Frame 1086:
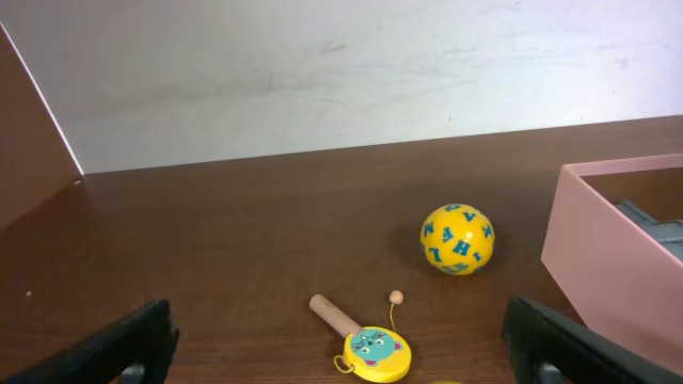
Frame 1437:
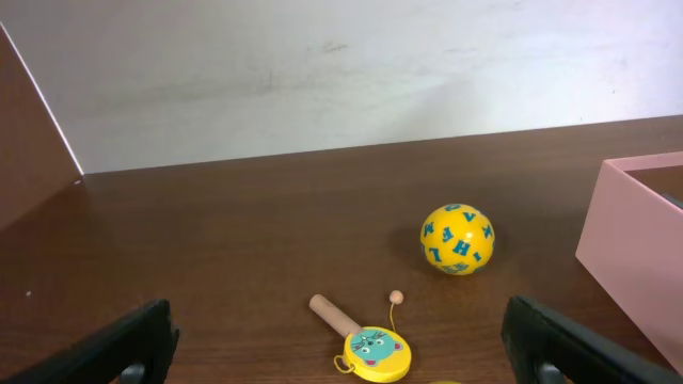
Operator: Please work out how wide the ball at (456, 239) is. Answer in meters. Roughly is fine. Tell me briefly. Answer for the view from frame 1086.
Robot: Maybe 0.07 m.
